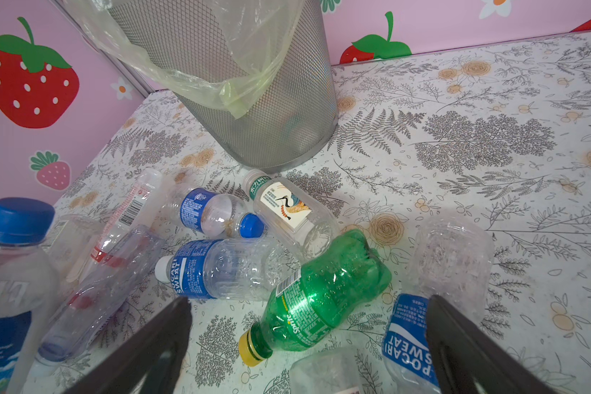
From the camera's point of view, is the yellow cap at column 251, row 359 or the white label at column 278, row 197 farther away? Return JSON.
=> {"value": "white label"}
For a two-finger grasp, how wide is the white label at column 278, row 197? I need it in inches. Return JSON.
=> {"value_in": 1.1}
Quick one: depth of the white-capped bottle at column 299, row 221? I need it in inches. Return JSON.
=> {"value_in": 9.9}
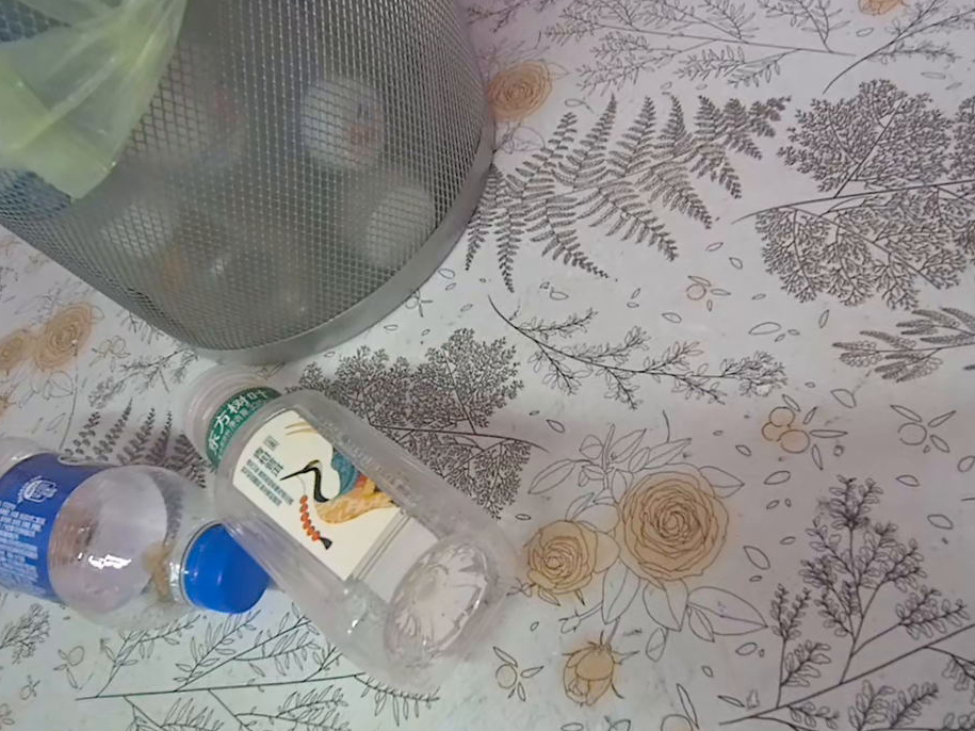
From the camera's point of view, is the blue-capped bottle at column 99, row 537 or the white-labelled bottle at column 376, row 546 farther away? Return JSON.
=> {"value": "blue-capped bottle"}
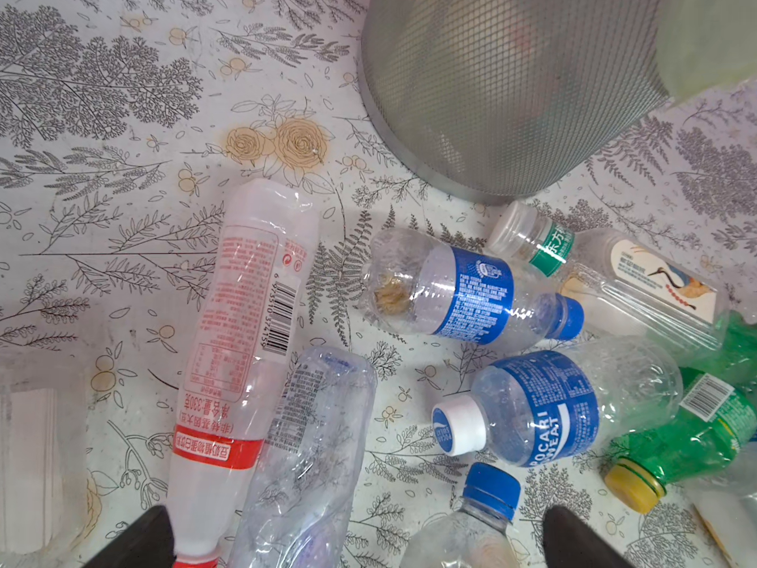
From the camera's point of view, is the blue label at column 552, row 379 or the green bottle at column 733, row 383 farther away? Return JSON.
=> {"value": "green bottle"}
